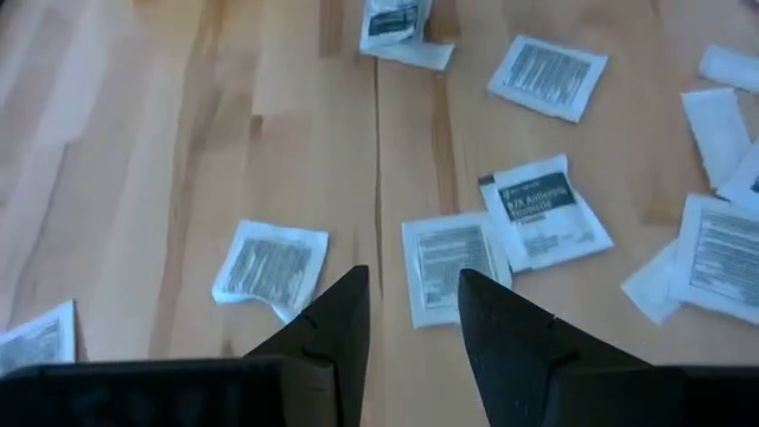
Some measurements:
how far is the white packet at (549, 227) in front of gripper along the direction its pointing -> Approximately 85 millimeters.
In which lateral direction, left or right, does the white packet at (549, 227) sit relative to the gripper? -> Right, judging by the image.
